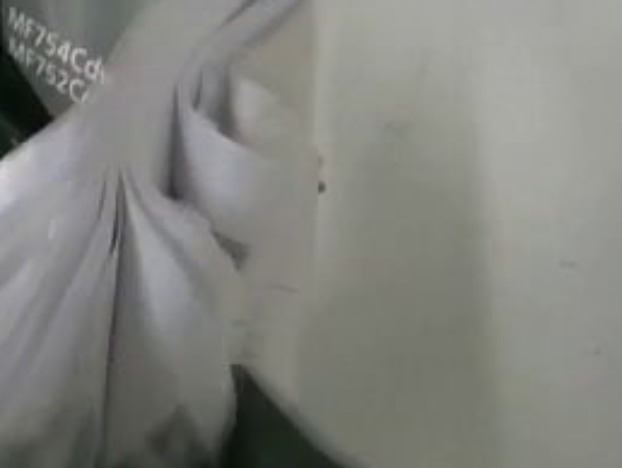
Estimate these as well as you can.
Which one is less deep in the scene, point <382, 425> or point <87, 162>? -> Point <87, 162> is nearer the lens.
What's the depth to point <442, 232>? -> The depth is 33.3 centimeters.
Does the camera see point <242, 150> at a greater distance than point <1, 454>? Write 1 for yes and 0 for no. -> 1
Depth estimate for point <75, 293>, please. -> The camera is 10.9 centimeters from point <75, 293>.
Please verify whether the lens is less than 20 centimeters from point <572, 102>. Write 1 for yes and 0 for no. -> 0
